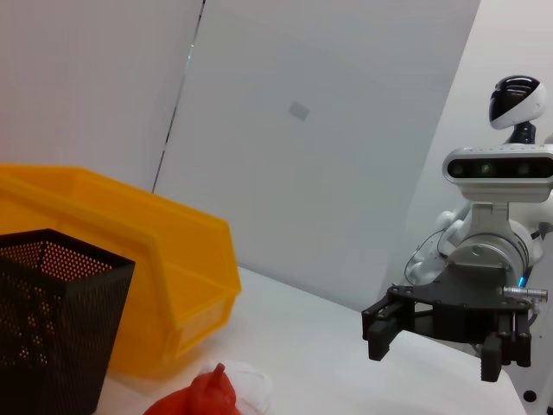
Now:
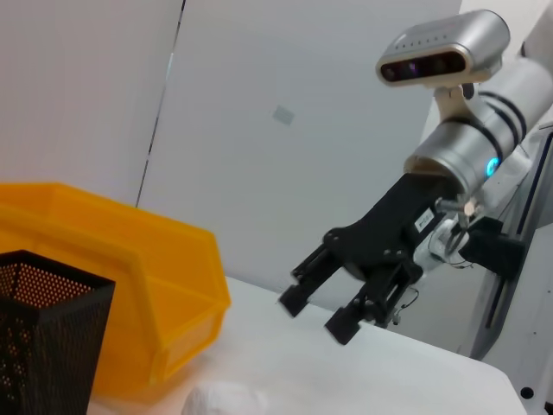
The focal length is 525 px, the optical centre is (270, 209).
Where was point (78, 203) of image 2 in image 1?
[98, 188]
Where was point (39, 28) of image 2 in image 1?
[66, 17]
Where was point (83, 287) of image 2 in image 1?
[104, 266]
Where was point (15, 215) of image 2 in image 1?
[41, 196]
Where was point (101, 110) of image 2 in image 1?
[122, 99]
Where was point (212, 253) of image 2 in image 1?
[225, 241]
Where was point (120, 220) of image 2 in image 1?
[138, 206]
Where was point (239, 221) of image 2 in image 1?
[251, 213]
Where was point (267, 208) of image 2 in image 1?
[279, 201]
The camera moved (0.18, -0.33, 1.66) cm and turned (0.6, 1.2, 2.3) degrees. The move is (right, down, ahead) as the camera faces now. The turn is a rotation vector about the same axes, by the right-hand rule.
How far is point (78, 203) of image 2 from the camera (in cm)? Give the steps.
Same point in image 1: (98, 188)
Lens distortion: small
Without the rotation = (98, 188) rotated by (-0.6, -1.2, -2.3) degrees = (85, 201)
Disparity in x = 85 - 78 = 7 px, too small to triangulate
Depth by eye ~ 52.6 cm
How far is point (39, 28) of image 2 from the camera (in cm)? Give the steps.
Same point in image 1: (66, 17)
Lens distortion: small
Without the rotation = (66, 17) rotated by (-0.6, -1.2, -2.3) degrees = (47, 30)
Disparity in x = 47 - 39 = 8 px, too small to triangulate
Depth by eye ~ 55.6 cm
